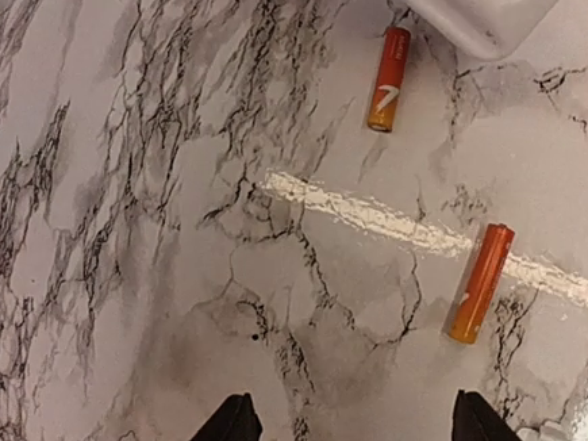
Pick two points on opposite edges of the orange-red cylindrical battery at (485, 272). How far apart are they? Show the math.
Physical size ≈ 4.3 cm
Edge pixels: (461, 341), (503, 225)
Size in pixels = √((503 − 461)² + (341 − 225)²) = 123 px
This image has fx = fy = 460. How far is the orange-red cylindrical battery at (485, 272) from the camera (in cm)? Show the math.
Distance from the camera = focal length × physical size / size in pixels = 460 × 4.3 / 123 = 16.1 cm
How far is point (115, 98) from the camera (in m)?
0.229
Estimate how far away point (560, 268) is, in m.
0.153
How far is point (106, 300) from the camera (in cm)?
20.5
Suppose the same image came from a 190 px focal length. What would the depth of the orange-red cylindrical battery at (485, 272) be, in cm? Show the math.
Distance from the camera = focal length × physical size / size in pixels = 190 × 4.3 / 123 = 6.6 cm
